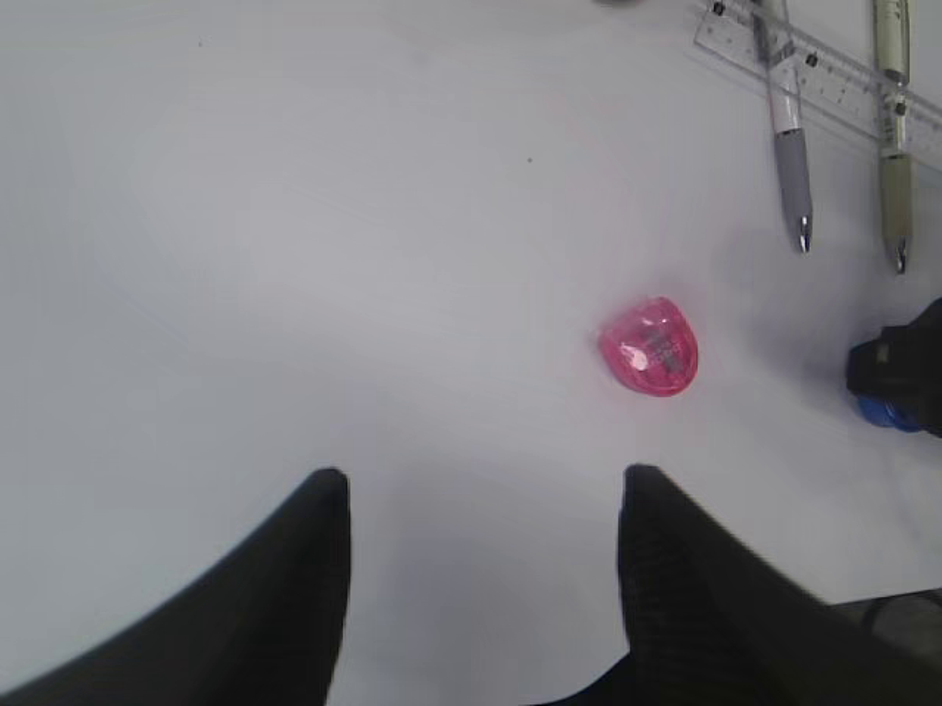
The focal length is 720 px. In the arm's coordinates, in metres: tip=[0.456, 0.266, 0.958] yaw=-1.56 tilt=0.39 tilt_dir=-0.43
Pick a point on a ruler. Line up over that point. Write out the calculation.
Ruler: at (839, 87)
Going straight down, the gripper lands at: (400, 395)
Gap right in the image ≈ 0.204 m
Gap up in the image ≈ 0.144 m
Image right, in the arm's axes = (cos(yaw), sin(yaw)) = (cos(-1.56), sin(-1.56)) = (0.011, -1.000)
Image up, in the arm's axes = (-sin(yaw), cos(yaw)) = (1.000, 0.011)
Move = gap right × image right + gap up × image up = 0.204 × (0.011, -1.000) + 0.144 × (1.000, 0.011) = (0.146, -0.202) m
New position = tip + move = (0.456, 0.266) + (0.146, -0.202) = (0.602, 0.064) m
Distance to move = √(0.146² + (-0.202)²) = 0.249 m
Lined up to begin with (within 0.02 m)? 0.249 ≥ 0.02, so no
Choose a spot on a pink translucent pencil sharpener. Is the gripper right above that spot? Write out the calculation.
Pink translucent pencil sharpener: at (649, 341)
Going straight down, the gripper lands at: (400, 395)
Gap right in the image ≈ 0.107 m
Gap up in the image ≈ 0.024 m
Image right, in the arm's axes = (cos(yaw), sin(yaw)) = (cos(-1.56), sin(-1.56)) = (0.011, -1.000)
Image up, in the arm's axes = (-sin(yaw), cos(yaw)) = (1.000, 0.011)
Move = gap right × image right + gap up × image up = 0.107 × (0.011, -1.000) + 0.024 × (1.000, 0.011) = (0.025, -0.107) m
New position = tip + move = (0.456, 0.266) + (0.025, -0.107) = (0.481, 0.159) m
Distance to move = √(0.025² + (-0.107)²) = 0.110 m
Lined up (within 0.02 m)? 0.110 ≥ 0.02, so no
